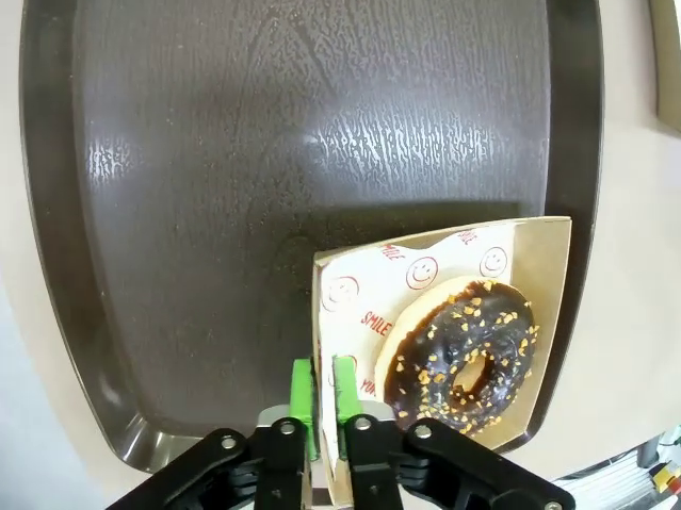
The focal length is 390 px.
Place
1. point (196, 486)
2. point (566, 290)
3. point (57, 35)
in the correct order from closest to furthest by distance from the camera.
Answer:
point (196, 486)
point (57, 35)
point (566, 290)

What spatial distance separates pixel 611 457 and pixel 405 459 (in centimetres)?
37.6

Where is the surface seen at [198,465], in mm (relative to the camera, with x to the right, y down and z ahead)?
(-35, 52, 81)

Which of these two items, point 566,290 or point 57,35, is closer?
point 57,35

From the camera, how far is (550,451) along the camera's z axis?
27.2cm

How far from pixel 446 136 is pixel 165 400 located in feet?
0.73

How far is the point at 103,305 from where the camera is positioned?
19.0 cm

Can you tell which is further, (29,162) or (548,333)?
(548,333)

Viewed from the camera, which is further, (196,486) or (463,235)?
(463,235)

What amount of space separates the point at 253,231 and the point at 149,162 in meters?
0.06

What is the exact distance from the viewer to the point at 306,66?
0.529ft

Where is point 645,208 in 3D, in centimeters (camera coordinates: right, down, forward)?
(20.9, -3.3, 20.5)

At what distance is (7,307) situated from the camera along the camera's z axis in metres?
0.19

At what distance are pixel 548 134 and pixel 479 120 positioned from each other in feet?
0.14

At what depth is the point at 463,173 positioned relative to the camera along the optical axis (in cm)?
18.3

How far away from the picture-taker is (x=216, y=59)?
15.6 centimetres

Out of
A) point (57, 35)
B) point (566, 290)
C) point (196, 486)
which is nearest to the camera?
point (196, 486)

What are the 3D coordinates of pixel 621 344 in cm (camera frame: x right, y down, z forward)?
(22.1, 7.0, 24.1)

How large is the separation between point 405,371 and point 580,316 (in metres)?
0.14

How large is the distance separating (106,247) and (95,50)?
105 mm

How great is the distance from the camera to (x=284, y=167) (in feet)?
0.57

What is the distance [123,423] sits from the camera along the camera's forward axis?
20.7cm

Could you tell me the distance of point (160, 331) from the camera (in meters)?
0.20
